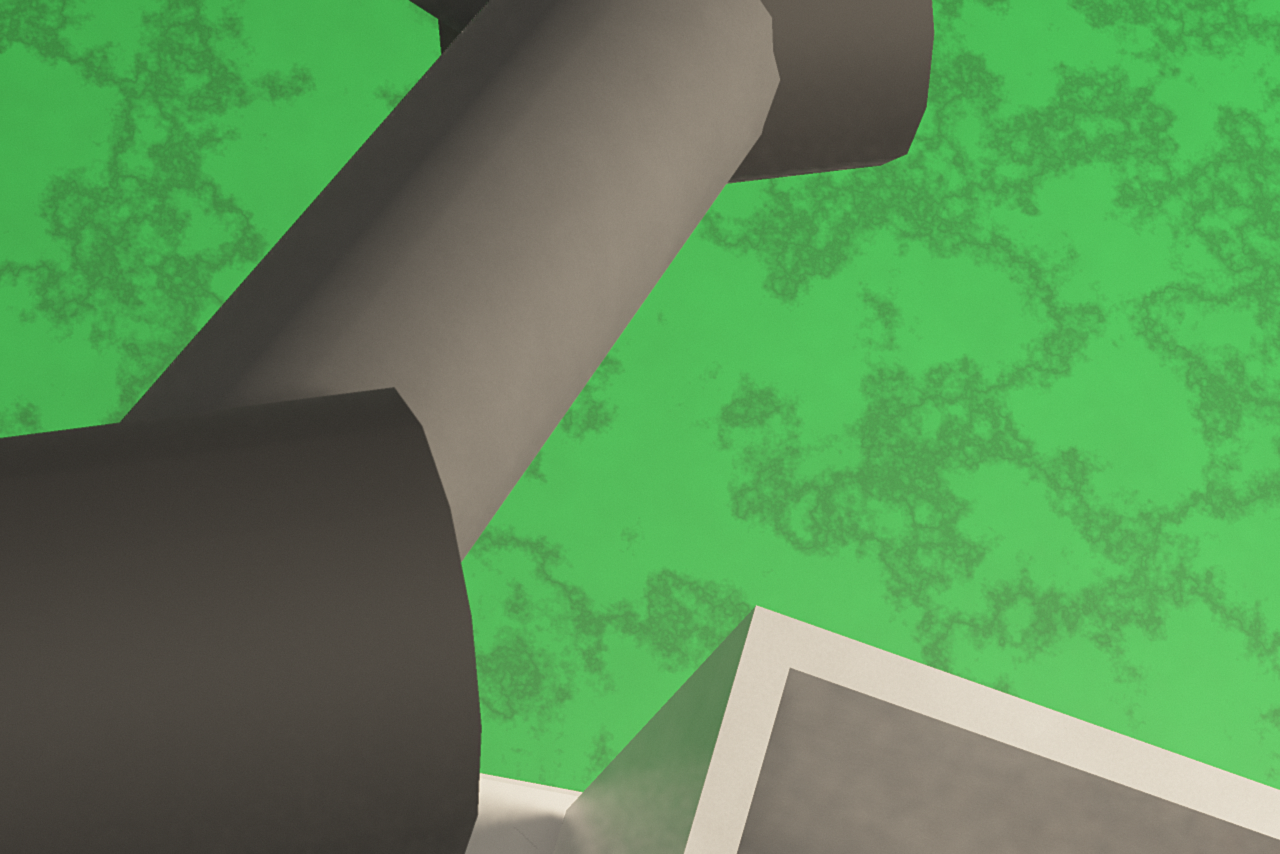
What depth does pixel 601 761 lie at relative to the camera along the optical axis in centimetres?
215.4

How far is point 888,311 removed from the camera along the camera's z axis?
7.431ft

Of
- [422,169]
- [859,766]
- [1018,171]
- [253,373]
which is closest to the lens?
[253,373]

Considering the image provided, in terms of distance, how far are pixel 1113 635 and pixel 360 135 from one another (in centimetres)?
46.3

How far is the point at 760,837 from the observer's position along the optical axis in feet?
3.909

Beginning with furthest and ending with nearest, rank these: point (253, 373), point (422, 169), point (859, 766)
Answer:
point (859, 766) → point (422, 169) → point (253, 373)

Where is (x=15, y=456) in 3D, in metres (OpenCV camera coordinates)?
(-0.105, 0.005, 0.732)

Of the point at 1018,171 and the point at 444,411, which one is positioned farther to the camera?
the point at 1018,171

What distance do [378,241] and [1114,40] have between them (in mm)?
1564

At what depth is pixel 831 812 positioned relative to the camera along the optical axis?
3.783ft

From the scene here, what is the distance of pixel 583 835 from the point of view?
1.210 m

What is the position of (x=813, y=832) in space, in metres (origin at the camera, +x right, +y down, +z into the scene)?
(0.047, 0.109, 1.174)

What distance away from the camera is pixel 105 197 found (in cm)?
218.7

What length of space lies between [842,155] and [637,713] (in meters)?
1.199

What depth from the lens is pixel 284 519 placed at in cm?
72.4

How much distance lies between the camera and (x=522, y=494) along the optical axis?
86.14 inches

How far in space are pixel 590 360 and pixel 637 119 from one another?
0.189 feet

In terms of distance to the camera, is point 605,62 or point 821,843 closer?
point 605,62

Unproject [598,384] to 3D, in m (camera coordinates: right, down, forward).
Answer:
(-0.021, -0.022, 2.216)

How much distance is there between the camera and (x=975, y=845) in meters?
1.144

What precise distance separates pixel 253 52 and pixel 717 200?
0.251 m

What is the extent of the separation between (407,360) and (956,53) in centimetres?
155.3
